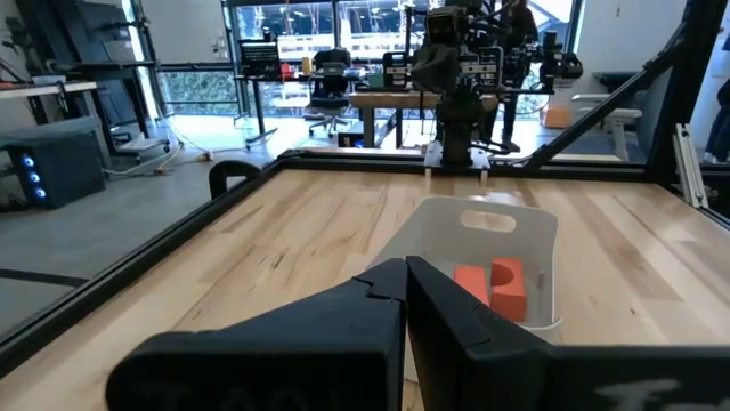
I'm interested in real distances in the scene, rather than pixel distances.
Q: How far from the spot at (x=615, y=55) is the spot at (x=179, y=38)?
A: Straight line: 519.5 centimetres.
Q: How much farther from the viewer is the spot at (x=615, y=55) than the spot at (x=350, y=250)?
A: It's 344.0 centimetres farther away.
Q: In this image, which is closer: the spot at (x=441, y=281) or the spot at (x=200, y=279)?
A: The spot at (x=441, y=281).
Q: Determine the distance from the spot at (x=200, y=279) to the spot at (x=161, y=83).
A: Approximately 554.5 centimetres.
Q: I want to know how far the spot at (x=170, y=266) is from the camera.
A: Its depth is about 44.5 centimetres.
